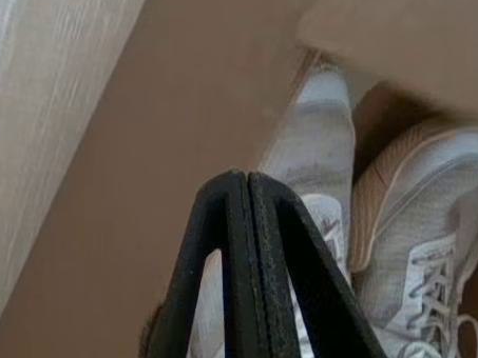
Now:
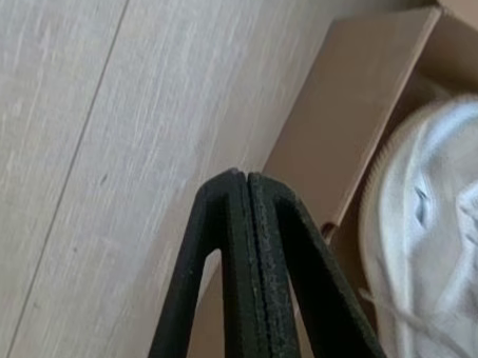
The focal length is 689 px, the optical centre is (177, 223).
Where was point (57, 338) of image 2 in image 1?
out of view
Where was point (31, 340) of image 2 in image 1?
out of view
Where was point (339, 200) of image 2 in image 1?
hidden
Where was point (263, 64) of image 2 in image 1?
out of view
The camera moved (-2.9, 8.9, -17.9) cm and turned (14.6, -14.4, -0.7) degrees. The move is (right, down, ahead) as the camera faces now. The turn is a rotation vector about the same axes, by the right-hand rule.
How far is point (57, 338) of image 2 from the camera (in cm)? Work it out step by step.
Same point in image 1: out of view, so can't triangulate
Depth by eye ≈ 51.2 cm
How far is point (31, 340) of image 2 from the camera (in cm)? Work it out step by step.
Same point in image 1: out of view, so can't triangulate
Depth by eye ≈ 50.8 cm
